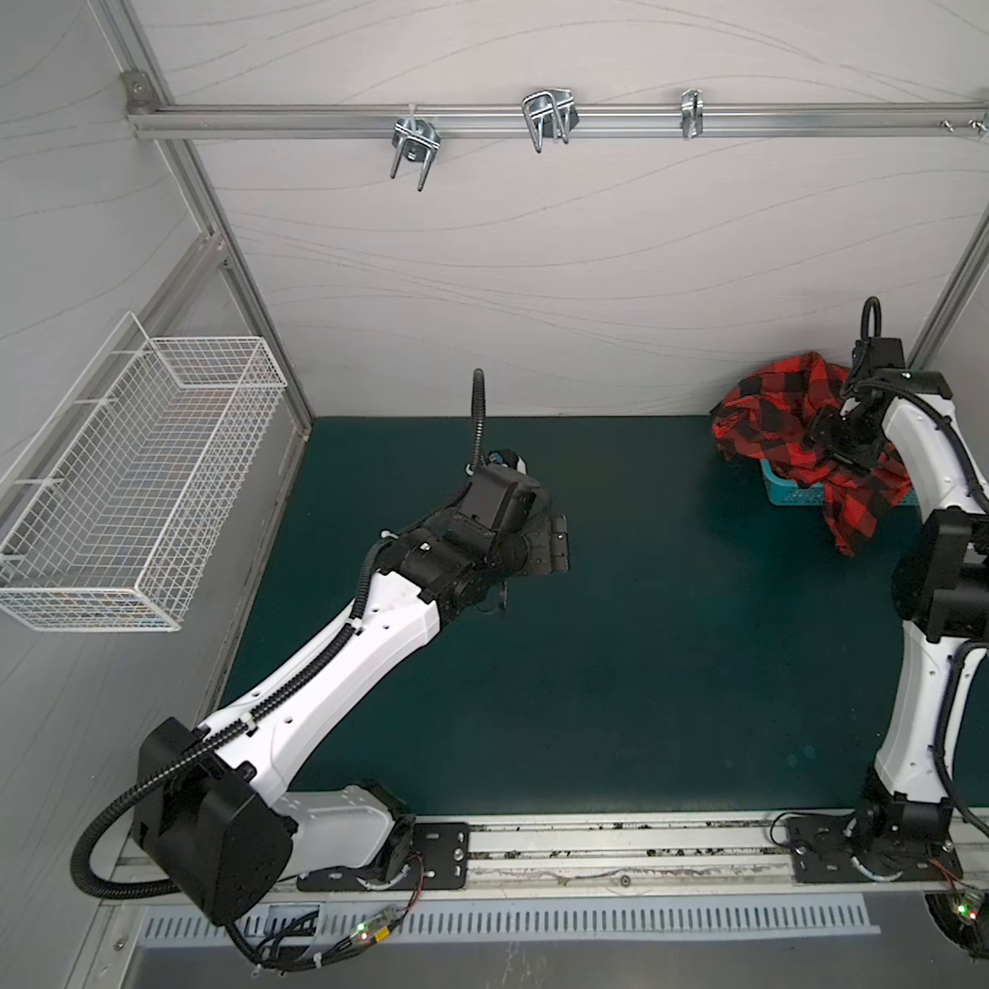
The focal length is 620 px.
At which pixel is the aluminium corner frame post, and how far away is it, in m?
(141, 88), 0.785 m
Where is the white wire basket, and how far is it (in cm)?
(88, 519), 67.4 cm
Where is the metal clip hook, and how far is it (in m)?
(692, 121), 0.804 m
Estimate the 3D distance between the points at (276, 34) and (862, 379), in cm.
85.0
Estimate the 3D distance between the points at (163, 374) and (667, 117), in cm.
73.8
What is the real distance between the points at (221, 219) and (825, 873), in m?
1.224
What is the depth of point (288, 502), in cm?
114.2
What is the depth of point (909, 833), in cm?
65.9
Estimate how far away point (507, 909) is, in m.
0.721
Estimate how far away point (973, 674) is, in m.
0.618
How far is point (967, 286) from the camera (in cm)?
103.0
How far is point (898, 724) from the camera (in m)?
0.660
